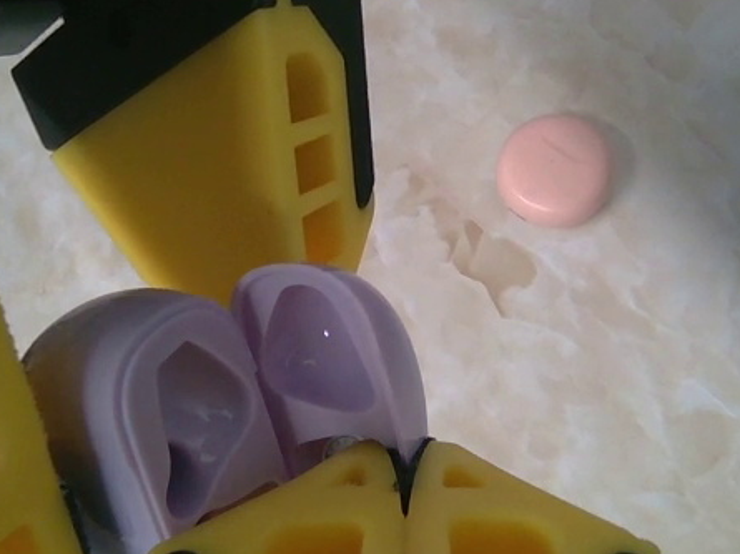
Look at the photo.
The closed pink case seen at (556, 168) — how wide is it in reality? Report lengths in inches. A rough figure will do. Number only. 2
